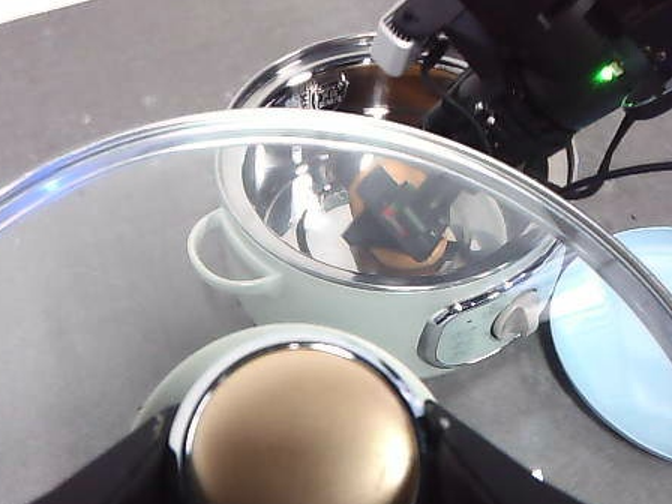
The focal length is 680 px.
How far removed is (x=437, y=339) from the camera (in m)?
0.420

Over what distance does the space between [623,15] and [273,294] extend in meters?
0.241

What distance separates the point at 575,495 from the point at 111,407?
0.327 m

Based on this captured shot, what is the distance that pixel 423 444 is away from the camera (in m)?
0.113

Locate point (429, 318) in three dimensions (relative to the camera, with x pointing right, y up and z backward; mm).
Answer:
(56, -40, -411)

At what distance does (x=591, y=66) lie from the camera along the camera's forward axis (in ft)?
1.018

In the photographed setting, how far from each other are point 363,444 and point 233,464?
0.020 metres

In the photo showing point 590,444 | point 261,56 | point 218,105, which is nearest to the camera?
point 590,444

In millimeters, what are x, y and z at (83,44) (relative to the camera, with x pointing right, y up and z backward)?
(-280, 230, -757)

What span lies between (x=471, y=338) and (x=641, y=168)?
29.1cm

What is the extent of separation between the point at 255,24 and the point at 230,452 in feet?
2.387

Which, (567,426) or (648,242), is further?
(648,242)

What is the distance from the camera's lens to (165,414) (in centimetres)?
11.8

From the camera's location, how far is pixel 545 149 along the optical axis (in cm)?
35.9

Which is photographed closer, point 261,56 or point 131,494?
point 131,494

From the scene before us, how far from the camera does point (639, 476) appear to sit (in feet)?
1.495

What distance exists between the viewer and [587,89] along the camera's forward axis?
31.7cm

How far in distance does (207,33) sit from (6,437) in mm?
482

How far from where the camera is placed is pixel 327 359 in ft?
0.364

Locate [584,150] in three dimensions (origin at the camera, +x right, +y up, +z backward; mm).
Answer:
(226, 92, -643)

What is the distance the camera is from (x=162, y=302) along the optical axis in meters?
0.546

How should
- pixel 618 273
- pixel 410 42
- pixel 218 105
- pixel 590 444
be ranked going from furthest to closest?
pixel 218 105 → pixel 590 444 → pixel 410 42 → pixel 618 273

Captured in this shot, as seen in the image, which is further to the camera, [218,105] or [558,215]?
[218,105]
